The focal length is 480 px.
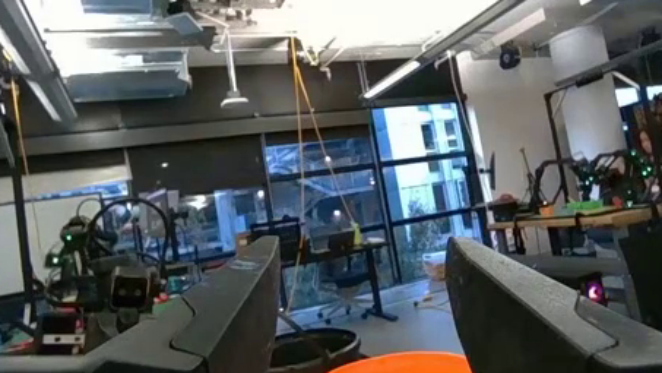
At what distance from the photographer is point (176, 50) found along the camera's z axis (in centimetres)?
343.8

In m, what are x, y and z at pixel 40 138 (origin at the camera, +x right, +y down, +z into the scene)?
(-2.236, -0.371, 3.619)

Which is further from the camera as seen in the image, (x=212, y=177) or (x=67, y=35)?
(x=212, y=177)

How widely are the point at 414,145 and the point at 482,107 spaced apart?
764 mm

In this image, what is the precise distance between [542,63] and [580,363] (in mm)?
5426

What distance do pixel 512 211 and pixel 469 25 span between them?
1.654 metres

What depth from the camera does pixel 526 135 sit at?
4.716 m

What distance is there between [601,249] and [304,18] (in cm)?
269.0

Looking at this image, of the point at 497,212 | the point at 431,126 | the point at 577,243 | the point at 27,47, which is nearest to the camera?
the point at 27,47

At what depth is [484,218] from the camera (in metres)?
4.841

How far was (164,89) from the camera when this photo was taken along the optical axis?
3737 mm

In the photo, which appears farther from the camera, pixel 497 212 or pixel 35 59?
pixel 497 212

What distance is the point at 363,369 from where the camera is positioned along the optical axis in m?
0.538

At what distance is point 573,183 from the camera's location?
4.253 meters

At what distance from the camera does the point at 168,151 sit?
395.0cm

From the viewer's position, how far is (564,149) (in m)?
4.694

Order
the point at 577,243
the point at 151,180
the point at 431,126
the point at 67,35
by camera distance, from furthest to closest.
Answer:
the point at 431,126 → the point at 151,180 → the point at 577,243 → the point at 67,35

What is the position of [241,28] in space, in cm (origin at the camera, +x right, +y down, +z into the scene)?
(-63.8, -113.3, 338.8)

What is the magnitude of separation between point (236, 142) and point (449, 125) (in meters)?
2.223

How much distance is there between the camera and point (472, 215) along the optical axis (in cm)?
488.1

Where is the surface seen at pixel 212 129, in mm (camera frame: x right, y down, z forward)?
(-1014, -490, 4070)

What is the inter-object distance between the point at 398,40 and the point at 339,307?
97.35 inches

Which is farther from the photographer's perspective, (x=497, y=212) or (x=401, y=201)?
(x=401, y=201)
